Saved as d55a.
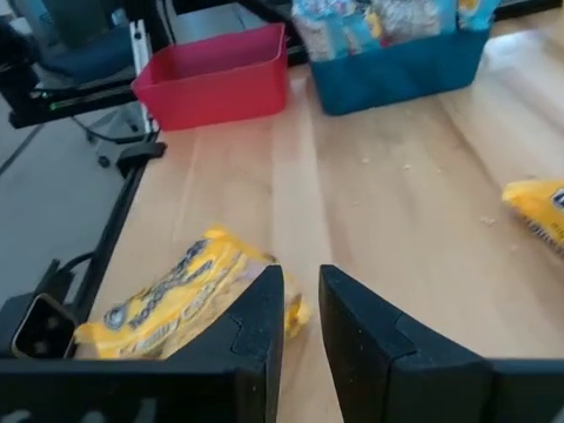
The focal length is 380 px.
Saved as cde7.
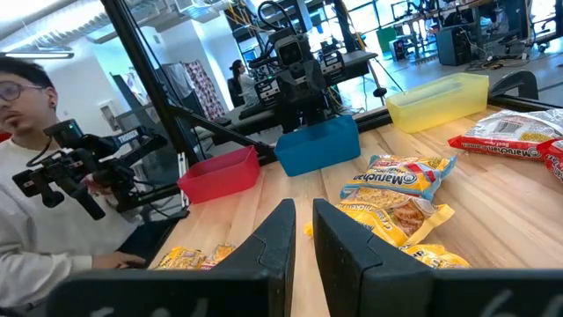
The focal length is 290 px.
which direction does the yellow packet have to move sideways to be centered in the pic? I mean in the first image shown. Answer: Right.
